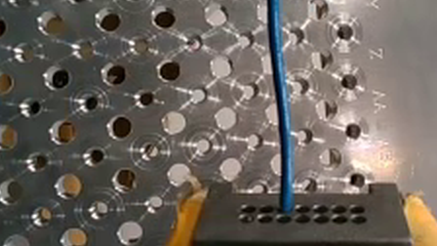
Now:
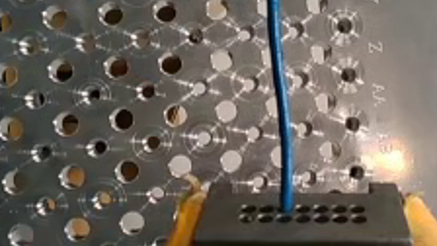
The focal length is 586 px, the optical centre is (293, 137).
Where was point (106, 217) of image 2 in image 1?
[103, 227]
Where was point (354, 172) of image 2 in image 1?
[354, 180]
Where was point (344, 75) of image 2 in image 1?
[344, 81]
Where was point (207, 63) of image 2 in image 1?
[207, 70]
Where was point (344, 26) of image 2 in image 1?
[344, 32]
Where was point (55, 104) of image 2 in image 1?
[51, 112]
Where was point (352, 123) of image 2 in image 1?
[352, 131]
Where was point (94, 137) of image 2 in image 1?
[91, 146]
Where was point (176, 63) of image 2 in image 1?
[175, 70]
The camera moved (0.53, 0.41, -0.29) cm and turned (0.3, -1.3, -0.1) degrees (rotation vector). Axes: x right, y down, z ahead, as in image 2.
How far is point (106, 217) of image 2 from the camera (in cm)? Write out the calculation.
Same point in image 1: (103, 227)
Lens distortion: small
Without the rotation = (103, 227) rotated by (-0.3, 1.3, 0.1) degrees = (117, 229)
Parallax in y = 229 - 217 = 12 px
Pixels from centre = 229 - 137 = 92 px
Depth = (focal length × move down - pixels from centre × move ahead) / parallax = (586 × 0.41 - 92 × (-0.29)) / 12 = (240.26 - (-26.68)) / 12 = 266.94 / 12 = 22.2 cm
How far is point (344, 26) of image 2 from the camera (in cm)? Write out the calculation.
Same point in image 1: (344, 32)
Lens distortion: small
Without the rotation = (344, 32) rotated by (-0.3, 1.3, 0.1) degrees = (358, 35)
Parallax in x = 358 - 344 = 14 px
Pixels from centre = 358 - 293 = 65 px
Depth = (focal length × move right - pixels from centre × move ahead) / parallax = (586 × 0.53 - 65 × (-0.29)) / 14 = (310.58 - (-18.85)) / 14 = 329.43 / 14 = 23.5 cm
